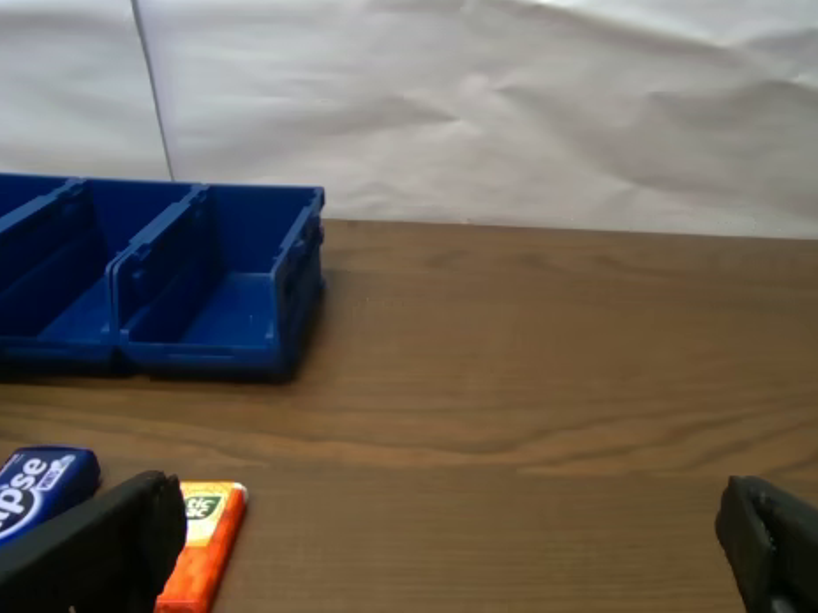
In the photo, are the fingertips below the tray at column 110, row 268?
Yes.
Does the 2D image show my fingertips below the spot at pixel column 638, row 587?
No.
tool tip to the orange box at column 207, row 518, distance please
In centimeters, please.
Something like 20.7 centimeters.
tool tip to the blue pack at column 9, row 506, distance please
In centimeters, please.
Something like 24.9 centimeters.
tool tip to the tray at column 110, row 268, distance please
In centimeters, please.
Something like 29.9 centimeters.
